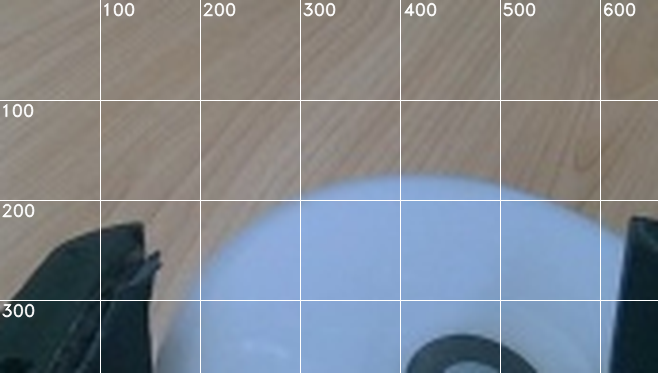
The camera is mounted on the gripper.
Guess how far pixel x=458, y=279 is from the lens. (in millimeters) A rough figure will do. 100
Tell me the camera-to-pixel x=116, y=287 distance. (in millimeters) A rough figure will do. 85
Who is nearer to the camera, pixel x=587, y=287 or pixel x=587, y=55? pixel x=587, y=287
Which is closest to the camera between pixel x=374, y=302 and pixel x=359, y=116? pixel x=374, y=302
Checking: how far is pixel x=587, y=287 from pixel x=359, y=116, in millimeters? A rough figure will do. 235
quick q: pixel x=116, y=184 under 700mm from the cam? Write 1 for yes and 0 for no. 1
